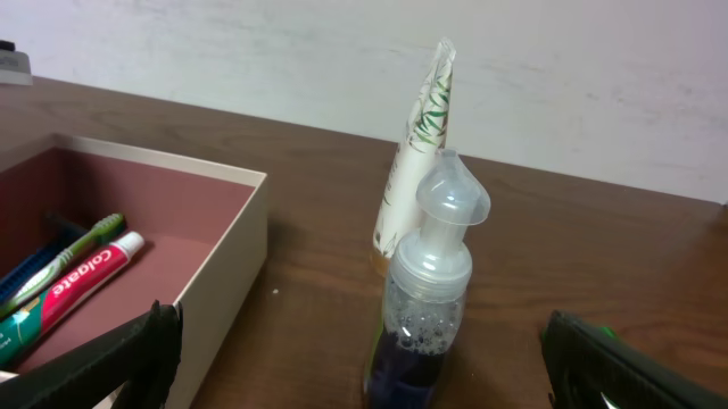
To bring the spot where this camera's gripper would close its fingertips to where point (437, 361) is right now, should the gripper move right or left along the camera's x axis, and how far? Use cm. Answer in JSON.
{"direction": "right", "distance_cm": 3.9}

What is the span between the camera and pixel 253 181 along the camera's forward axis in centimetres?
29.3

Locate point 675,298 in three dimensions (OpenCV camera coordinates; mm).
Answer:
(328, 99, 381)

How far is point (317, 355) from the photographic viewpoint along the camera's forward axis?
27.3cm

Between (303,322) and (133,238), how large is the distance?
0.519 ft

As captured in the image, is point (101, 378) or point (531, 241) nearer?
point (101, 378)

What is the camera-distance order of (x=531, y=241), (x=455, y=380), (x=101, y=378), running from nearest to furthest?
1. (x=101, y=378)
2. (x=455, y=380)
3. (x=531, y=241)

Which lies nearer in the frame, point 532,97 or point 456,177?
point 456,177

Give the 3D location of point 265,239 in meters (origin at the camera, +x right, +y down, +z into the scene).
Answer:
(-0.084, 0.032, 0.327)

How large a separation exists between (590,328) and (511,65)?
1.638 ft

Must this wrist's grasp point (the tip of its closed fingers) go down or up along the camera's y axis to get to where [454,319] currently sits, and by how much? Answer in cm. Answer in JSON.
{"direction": "down", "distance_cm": 2.3}

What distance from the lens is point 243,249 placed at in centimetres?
26.3

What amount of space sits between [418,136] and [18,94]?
0.64 meters

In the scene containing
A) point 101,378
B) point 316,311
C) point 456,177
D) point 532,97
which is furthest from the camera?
point 532,97

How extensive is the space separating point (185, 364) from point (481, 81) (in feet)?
1.60

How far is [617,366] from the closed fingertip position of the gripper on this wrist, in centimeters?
5.5

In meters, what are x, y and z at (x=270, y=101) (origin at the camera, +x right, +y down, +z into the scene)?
(-0.143, -0.160, 0.581)

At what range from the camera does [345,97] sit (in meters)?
0.56

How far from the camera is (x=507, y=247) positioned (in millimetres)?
413

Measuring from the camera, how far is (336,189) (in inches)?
18.11

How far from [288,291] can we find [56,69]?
0.60 metres

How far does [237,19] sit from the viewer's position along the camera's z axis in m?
0.52

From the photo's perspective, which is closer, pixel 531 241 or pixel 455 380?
pixel 455 380

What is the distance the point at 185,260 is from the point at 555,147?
0.52 m

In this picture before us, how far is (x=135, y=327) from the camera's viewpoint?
81 millimetres

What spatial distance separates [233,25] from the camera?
0.52 meters

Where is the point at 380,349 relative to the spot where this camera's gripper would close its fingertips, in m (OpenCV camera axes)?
(0.011, 0.044, 0.104)
